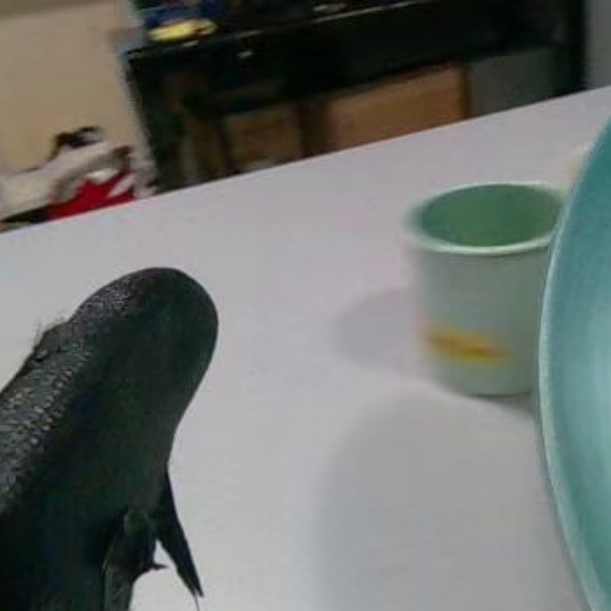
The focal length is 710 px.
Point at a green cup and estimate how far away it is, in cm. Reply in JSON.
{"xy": [485, 284], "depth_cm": 32.3}
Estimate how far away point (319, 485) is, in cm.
31.3
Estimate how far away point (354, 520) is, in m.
0.29
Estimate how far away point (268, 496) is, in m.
0.31
